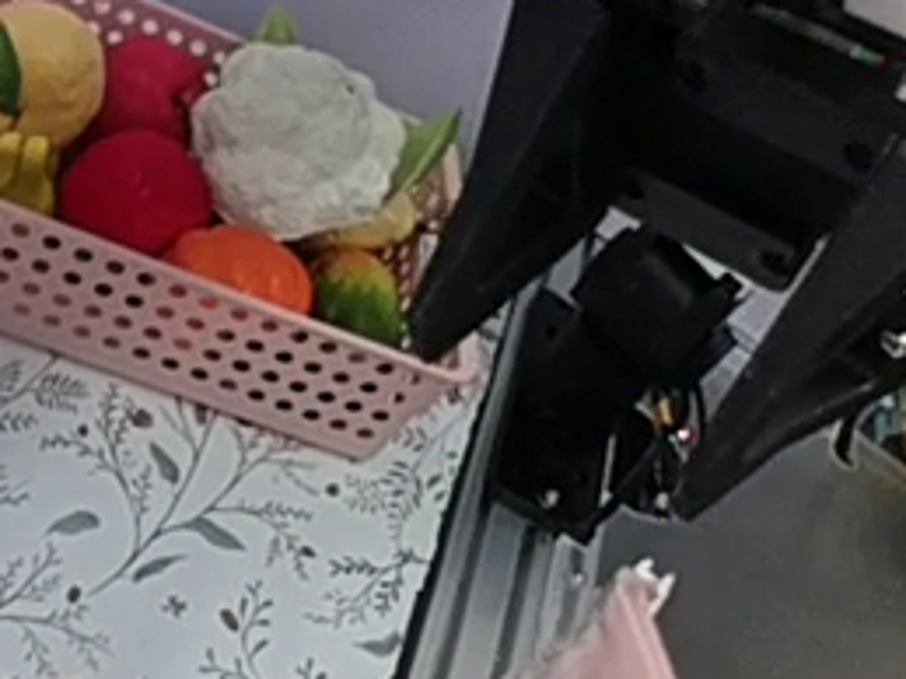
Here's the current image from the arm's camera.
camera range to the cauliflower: 578 mm
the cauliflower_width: 102 mm
